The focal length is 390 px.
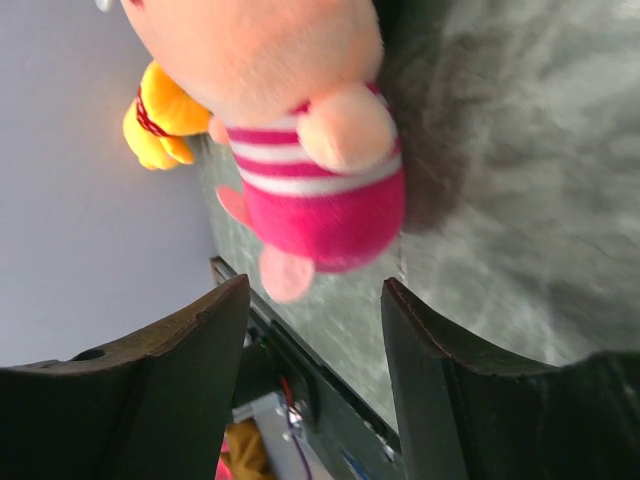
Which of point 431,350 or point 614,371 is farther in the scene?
point 431,350

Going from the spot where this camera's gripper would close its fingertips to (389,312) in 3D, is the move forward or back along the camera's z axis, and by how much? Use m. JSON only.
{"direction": "back", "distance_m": 0.022}

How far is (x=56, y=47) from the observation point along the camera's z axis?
533mm

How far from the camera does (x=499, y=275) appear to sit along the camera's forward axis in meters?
0.149

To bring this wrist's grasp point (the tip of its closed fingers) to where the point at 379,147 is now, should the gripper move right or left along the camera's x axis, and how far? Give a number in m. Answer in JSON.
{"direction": "right", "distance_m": 0.022}

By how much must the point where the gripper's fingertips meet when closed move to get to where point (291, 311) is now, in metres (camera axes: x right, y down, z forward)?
(-0.030, 0.054, 0.240)

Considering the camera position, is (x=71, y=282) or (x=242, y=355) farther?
(x=71, y=282)

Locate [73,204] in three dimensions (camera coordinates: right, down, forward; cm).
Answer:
(-37.9, -5.0, 58.1)

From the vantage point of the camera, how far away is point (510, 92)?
0.125 meters

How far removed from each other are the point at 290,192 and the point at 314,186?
0.034 feet

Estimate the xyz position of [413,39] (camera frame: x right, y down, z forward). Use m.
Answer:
(0.034, -0.079, 0.155)

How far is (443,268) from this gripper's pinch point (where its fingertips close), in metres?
0.063

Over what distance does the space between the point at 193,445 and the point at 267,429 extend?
660 mm

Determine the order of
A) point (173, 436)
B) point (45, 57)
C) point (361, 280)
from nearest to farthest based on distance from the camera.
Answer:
point (173, 436)
point (361, 280)
point (45, 57)

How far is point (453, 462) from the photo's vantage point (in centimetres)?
7.0

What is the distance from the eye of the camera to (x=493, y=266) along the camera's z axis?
150 millimetres

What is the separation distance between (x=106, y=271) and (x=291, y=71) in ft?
2.008

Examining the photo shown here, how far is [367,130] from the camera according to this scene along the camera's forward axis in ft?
0.404

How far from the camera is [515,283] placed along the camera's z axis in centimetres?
14.3

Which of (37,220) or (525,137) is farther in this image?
(37,220)

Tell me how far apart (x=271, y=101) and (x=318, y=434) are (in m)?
0.365

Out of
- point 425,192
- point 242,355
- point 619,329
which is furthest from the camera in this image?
point 242,355

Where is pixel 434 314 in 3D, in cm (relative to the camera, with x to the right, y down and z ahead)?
(2.9, 2.1, 10.5)

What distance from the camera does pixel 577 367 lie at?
0.037 metres

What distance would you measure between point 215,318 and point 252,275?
1.286ft

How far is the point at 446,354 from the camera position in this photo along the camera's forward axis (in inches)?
3.07

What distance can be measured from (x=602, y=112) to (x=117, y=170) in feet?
2.089
